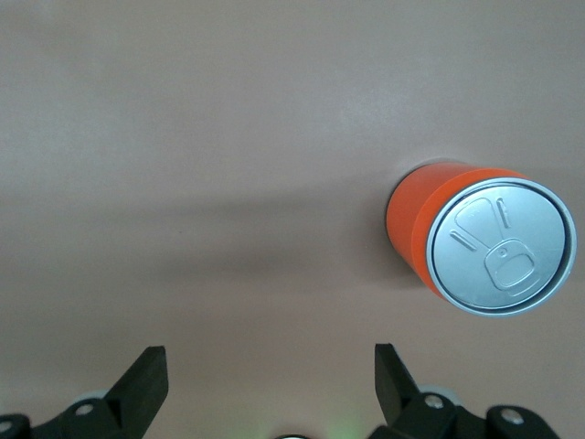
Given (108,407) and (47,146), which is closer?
(108,407)

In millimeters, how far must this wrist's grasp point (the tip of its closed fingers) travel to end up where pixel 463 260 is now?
318

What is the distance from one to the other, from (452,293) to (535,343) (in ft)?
1.17

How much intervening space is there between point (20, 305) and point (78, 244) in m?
0.19

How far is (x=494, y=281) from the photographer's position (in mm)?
408

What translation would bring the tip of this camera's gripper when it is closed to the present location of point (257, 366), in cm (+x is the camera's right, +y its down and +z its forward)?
(-6.1, 22.0, 51.6)

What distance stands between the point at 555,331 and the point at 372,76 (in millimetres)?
550

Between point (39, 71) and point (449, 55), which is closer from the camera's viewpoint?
point (449, 55)

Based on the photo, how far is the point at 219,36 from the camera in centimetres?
56.2

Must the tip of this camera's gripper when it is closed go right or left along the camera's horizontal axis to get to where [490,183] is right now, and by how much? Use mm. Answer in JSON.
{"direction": "right", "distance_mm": 228}

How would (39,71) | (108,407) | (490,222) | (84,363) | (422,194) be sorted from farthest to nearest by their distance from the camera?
1. (84,363)
2. (39,71)
3. (422,194)
4. (490,222)
5. (108,407)

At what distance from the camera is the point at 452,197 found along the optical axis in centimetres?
39.8

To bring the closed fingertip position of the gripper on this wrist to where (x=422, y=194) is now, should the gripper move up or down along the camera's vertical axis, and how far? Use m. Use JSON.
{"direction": "up", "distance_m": 0.094}

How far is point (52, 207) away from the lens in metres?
0.64

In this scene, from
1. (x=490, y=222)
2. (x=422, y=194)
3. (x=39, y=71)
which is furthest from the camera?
(x=39, y=71)

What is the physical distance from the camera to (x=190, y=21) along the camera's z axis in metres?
0.56

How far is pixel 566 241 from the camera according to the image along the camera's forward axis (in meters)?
0.40

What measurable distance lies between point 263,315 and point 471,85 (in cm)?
52.3

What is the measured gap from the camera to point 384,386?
13.4 centimetres

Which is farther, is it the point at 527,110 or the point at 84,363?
the point at 84,363

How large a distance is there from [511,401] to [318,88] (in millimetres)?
670

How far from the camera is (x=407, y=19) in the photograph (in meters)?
0.54

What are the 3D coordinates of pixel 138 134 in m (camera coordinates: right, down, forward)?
(-0.268, -0.147, 0.602)

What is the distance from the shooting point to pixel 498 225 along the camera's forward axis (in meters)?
0.39

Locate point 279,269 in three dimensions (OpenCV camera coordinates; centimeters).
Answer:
(-2.8, 8.7, 63.6)

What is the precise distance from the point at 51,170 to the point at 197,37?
351mm

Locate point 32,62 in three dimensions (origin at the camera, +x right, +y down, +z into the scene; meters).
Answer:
(-0.440, -0.266, 0.588)
